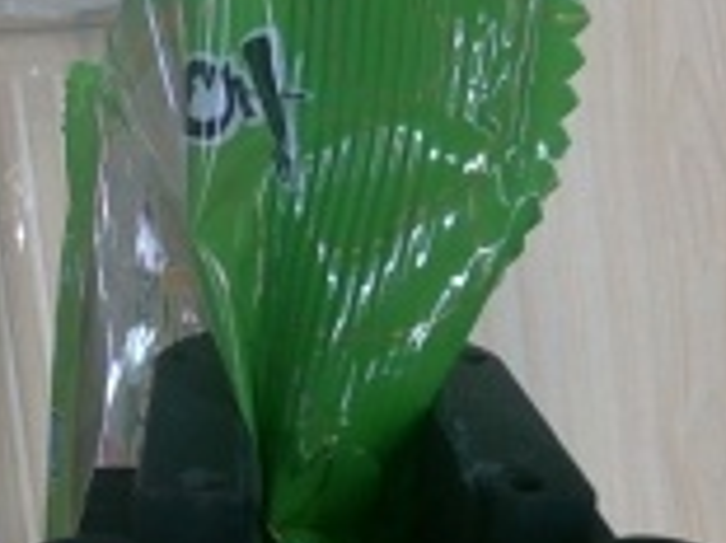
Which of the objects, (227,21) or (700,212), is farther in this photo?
(700,212)

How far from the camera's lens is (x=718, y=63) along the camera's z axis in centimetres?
32.6

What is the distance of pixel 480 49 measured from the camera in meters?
0.07

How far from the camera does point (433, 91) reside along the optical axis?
74mm

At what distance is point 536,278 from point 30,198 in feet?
0.47

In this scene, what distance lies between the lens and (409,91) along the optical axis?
0.07 m

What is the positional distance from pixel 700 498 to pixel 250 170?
0.946ft

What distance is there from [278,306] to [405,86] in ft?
0.06

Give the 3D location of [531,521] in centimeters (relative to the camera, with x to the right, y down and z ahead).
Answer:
(1.1, 1.7, 7.0)

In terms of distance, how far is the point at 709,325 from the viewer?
0.33 meters

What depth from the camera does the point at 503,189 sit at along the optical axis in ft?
0.25

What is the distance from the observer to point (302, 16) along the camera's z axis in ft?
0.24

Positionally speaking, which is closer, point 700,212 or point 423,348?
point 423,348

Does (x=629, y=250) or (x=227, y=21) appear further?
(x=629, y=250)

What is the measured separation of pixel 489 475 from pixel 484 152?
0.074 feet

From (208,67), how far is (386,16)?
0.01 m

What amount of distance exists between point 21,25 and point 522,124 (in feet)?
0.66

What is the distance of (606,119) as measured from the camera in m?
0.31

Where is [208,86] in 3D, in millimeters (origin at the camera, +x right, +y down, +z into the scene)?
(-11, -13, 72)

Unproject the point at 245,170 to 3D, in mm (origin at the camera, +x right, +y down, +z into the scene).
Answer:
(-8, -7, 73)

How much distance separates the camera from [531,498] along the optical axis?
0.07 metres
